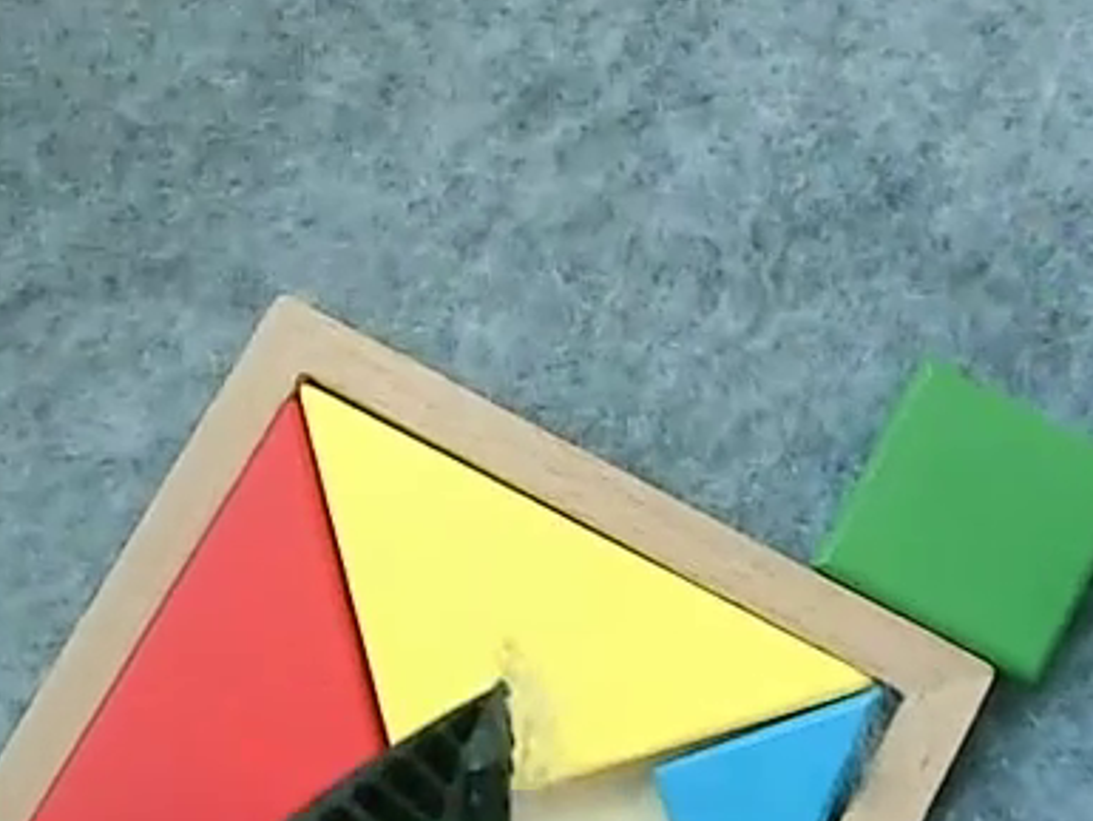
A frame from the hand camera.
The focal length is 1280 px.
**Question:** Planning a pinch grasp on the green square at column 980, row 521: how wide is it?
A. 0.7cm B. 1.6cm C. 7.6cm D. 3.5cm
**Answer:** D

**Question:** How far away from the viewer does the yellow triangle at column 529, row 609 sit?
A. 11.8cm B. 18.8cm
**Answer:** B

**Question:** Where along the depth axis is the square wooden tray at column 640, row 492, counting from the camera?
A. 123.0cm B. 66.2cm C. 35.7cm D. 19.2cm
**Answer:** D

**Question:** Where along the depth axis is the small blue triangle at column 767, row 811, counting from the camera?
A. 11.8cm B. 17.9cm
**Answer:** B

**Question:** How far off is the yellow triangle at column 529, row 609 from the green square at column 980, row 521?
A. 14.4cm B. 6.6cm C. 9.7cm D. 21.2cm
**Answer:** B

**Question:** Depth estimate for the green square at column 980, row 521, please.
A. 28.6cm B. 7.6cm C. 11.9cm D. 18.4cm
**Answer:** D

